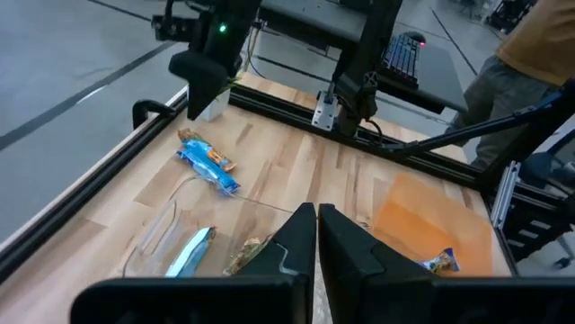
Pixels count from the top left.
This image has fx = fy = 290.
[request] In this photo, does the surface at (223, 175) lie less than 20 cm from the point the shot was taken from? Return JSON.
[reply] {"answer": false}
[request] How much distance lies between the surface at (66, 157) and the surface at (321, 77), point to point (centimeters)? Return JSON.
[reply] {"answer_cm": 204.1}
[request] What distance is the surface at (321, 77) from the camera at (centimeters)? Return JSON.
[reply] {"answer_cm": 270.8}
